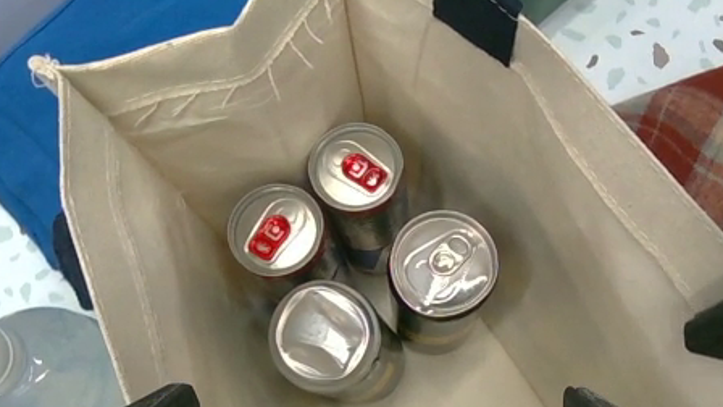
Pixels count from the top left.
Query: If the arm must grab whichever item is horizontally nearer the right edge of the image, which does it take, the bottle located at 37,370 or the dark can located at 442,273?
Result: the dark can
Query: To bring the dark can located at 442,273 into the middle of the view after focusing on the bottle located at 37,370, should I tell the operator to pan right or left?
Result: right
